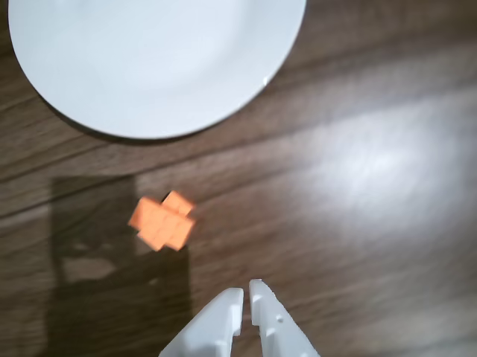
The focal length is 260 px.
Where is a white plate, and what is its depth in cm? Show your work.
Position in the image: (149, 59)
Edges: (22, 70), (277, 70)
Size in pixels = 277 - 22 = 255 px
Real size ≈ 16.3 cm
Distance = focal length * real size / size in pixels = 260 * 16.3 / 255 = 16.6 cm
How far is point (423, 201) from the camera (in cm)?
15.8
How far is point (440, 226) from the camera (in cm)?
15.5
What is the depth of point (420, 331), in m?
0.15
